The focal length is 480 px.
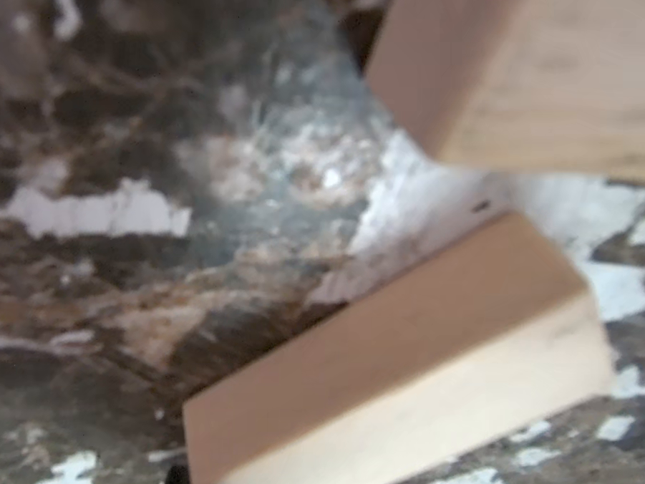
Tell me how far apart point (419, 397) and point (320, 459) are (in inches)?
0.72

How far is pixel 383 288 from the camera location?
7.6 centimetres

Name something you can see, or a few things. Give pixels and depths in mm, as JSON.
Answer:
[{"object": "tilted tan block", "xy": [394, 371], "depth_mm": 71}]

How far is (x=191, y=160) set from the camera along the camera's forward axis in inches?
2.02

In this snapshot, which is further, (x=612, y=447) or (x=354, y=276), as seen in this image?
(x=612, y=447)

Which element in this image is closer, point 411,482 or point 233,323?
point 233,323

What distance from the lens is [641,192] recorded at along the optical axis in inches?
3.16

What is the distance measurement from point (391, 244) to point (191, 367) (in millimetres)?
36

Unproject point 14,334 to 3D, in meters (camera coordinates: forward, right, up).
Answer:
(0.059, -0.043, -0.012)

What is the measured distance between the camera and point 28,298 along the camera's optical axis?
0.056 metres

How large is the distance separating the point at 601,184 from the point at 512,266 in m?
0.017

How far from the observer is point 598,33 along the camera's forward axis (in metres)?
0.040

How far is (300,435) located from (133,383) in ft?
0.090

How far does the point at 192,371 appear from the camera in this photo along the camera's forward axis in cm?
7.8

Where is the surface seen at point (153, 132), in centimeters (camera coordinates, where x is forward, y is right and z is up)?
(4.7, -1.8, 1.1)

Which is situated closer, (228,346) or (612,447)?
(228,346)

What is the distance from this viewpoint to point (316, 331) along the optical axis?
0.077 meters

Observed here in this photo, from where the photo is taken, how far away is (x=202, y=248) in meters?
0.061
